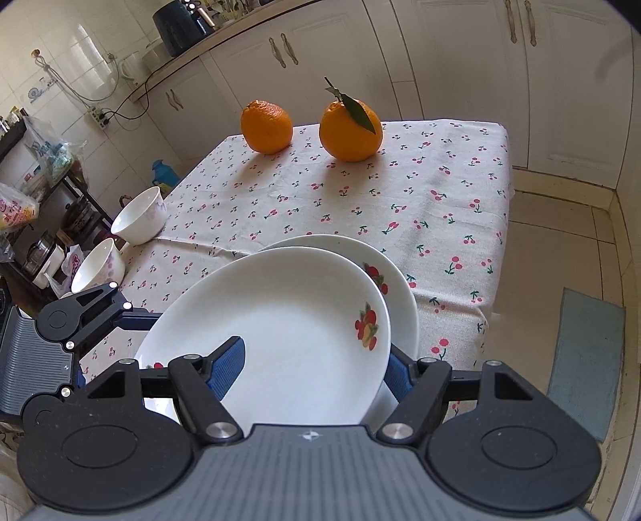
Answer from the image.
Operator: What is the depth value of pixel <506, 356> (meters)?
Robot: Pixel <506, 356> sits 0.626 m from the camera.
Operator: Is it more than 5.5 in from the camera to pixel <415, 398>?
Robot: No.
